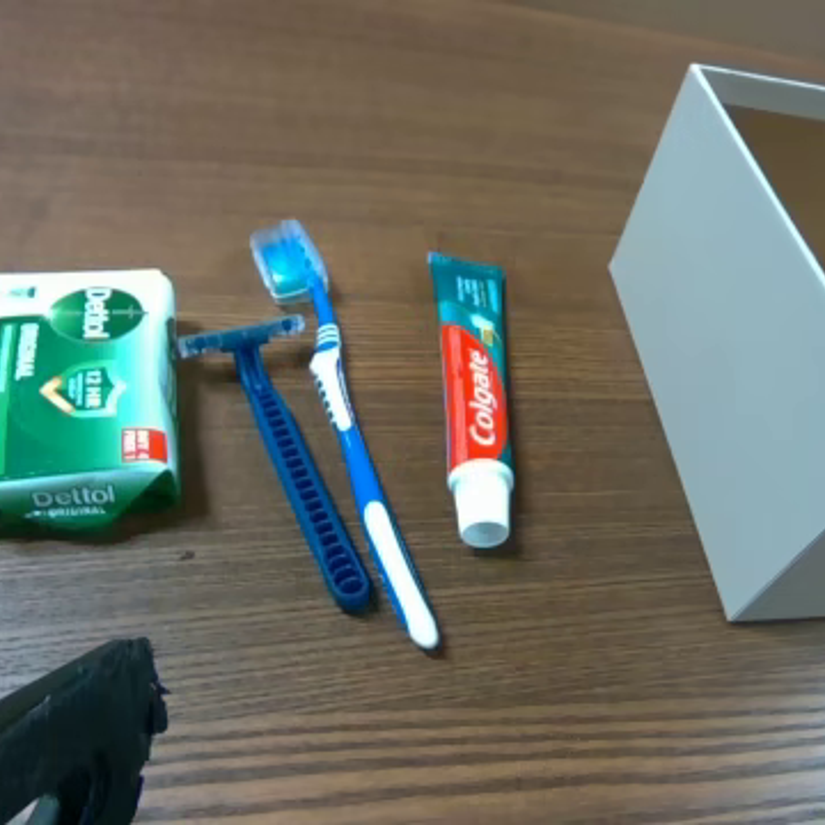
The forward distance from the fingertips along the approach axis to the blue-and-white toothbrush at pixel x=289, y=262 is 22.7 cm.
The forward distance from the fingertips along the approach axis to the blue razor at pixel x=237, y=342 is 17.6 cm.
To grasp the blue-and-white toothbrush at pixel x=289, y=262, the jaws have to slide left.
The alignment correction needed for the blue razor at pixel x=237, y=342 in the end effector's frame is 9.9 cm to the left and 2.1 cm down.
